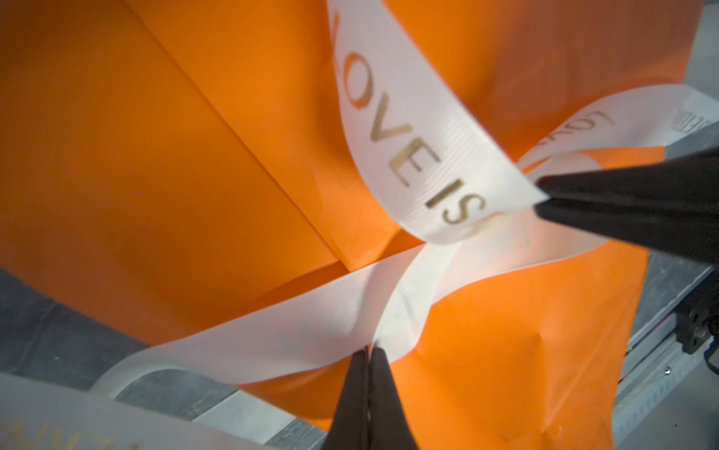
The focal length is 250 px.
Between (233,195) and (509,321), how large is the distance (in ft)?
0.478

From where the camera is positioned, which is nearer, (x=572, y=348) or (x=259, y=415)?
(x=259, y=415)

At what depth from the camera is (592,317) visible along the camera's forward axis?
6.14 inches

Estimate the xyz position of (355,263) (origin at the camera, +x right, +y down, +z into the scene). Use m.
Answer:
(-0.003, 0.015, 0.098)

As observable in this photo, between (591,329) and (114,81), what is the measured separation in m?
0.245

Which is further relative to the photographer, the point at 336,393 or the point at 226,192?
the point at 336,393

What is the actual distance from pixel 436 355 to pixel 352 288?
65 millimetres

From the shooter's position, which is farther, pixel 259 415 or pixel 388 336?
pixel 259 415

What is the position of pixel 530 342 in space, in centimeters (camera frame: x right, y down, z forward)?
(9.6, 6.5, 14.6)

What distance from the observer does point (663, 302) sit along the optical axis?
24.2 cm

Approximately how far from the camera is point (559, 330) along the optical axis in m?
0.153

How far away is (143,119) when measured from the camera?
67 mm

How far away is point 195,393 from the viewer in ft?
0.389

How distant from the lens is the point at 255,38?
0.215 ft

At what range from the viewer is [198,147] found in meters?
0.071

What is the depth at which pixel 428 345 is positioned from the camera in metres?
0.124

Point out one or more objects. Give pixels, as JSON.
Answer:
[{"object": "white ribbon", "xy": [408, 156]}]

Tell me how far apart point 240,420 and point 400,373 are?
0.283 ft
